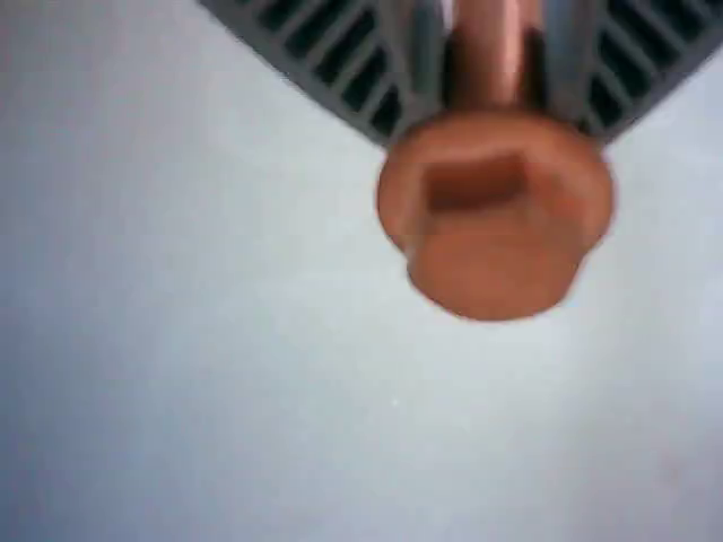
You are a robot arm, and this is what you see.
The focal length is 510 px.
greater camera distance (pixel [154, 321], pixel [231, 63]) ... pixel [154, 321]
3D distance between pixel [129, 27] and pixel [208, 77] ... 2.1 centimetres
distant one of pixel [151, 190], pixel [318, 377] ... pixel [318, 377]
